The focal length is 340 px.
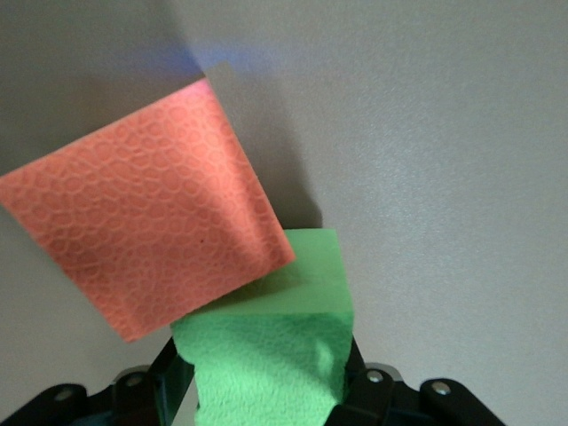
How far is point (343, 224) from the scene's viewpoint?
0.570ft

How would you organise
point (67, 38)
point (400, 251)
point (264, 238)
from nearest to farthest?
point (264, 238) < point (67, 38) < point (400, 251)

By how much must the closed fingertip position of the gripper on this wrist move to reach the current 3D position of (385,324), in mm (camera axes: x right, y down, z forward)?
(69, 5, 37)

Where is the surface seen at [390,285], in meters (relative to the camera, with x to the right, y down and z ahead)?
(0.058, 0.039, 0.189)

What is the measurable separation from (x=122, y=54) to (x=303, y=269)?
0.114 metres

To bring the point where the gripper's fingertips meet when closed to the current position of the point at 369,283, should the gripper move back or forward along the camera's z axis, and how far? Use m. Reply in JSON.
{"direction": "forward", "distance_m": 0.025}

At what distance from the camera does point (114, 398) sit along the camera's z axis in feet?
0.336

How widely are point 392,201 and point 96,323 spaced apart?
0.572 feet

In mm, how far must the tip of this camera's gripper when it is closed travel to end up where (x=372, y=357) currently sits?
84

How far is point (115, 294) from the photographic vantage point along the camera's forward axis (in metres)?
0.101

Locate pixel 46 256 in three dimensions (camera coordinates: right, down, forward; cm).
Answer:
(-12.2, 2.1, 17.3)

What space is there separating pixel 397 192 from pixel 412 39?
67 mm

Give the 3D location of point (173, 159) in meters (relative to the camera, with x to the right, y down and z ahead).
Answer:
(-0.030, -0.015, 0.090)

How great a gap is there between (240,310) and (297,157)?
0.077 metres

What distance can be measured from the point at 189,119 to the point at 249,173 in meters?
0.021

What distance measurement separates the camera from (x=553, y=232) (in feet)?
0.592

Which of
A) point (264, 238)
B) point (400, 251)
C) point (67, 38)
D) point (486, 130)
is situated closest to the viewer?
point (264, 238)

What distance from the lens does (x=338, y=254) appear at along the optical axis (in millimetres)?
140

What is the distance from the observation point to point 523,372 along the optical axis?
0.221 meters

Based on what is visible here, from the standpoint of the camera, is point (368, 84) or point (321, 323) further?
point (368, 84)

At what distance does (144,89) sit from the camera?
0.475 ft

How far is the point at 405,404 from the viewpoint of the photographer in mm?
104

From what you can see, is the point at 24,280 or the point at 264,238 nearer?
the point at 264,238

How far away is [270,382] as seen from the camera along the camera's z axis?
122 millimetres

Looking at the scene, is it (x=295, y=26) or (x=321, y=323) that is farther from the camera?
(x=295, y=26)

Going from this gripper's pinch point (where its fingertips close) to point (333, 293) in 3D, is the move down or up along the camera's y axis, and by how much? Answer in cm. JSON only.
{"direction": "up", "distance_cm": 3.2}

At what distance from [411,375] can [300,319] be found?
147 mm
